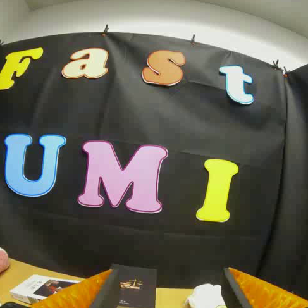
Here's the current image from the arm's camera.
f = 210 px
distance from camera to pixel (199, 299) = 413 millimeters
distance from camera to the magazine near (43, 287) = 447 millimeters
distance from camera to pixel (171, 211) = 816 millimeters
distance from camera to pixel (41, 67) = 872 millimeters
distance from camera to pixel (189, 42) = 924 millimeters
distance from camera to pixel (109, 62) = 887 millimeters
